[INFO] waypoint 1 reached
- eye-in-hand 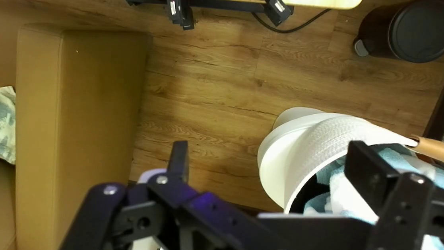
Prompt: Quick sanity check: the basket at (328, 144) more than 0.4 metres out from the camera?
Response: Yes

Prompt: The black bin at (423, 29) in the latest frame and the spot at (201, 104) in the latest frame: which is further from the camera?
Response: The spot at (201, 104) in the latest frame

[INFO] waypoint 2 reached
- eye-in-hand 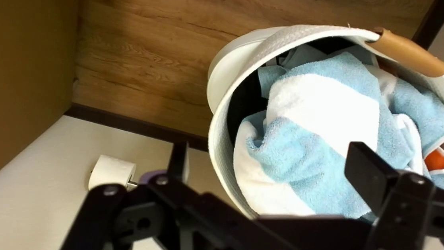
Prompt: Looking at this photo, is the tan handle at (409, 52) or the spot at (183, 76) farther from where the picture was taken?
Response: The spot at (183, 76)

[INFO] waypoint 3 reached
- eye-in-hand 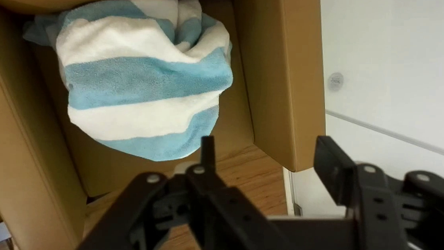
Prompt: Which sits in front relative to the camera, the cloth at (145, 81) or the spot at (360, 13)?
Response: The cloth at (145, 81)

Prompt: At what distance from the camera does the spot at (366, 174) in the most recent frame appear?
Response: 0.12 metres

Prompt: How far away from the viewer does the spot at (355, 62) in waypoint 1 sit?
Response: 1.28 metres

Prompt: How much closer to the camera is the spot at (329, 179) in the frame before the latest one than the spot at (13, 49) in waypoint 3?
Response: 0.13 metres

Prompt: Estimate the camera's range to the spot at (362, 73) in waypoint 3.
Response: 1.00 metres

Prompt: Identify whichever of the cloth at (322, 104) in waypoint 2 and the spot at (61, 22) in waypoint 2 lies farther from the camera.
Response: The spot at (61, 22) in waypoint 2

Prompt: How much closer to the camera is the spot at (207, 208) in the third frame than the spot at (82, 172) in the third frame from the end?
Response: 0.76 metres

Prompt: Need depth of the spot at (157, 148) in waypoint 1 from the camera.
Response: 1.44 metres

